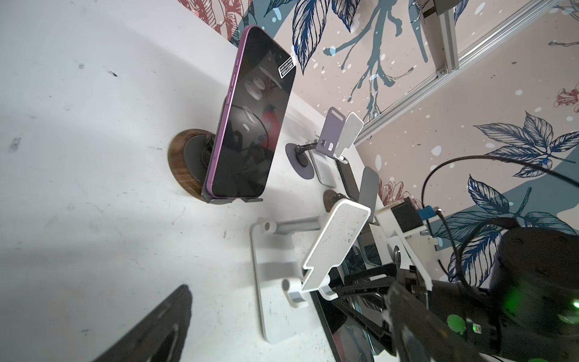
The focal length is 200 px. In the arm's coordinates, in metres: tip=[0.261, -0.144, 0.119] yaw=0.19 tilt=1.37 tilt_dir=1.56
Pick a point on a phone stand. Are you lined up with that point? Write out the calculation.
Phone stand: at (191, 144)
Going straight down, the gripper lands at: (182, 334)
Error right in the picture ~ -0.058 m (as if seen from straight overhead; perspective puts the point's pixel right of the landing spot)
Error up in the picture ~ 0.154 m
Picture right, in the arm's axes = (cos(yaw), sin(yaw)) = (cos(0.19), sin(0.19)) = (0.982, 0.189)
Picture up, in the arm's axes = (-sin(yaw), cos(yaw)) = (-0.189, 0.982)
Move = error right * picture right + error up * picture up = -0.058 * (0.982, 0.189) + 0.154 * (-0.189, 0.982) = (-0.086, 0.140) m
New position = tip + move = (0.261, -0.144) + (-0.086, 0.140) = (0.175, -0.004) m
Length of the move = sqrt((-0.086)**2 + 0.140**2) = 0.164 m
Lined up (within 0.02 m)? 0.164 >= 0.02, so no
